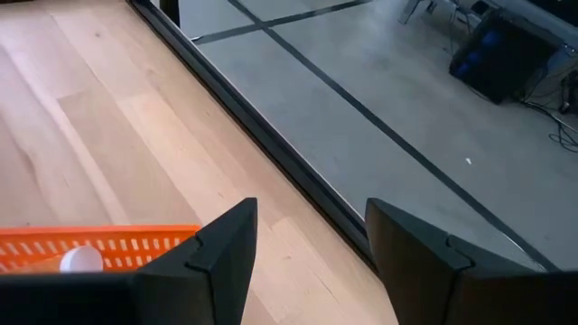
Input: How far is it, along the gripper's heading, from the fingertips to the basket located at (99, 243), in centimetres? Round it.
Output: 7
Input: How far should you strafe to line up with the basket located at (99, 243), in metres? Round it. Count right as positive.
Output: -0.14
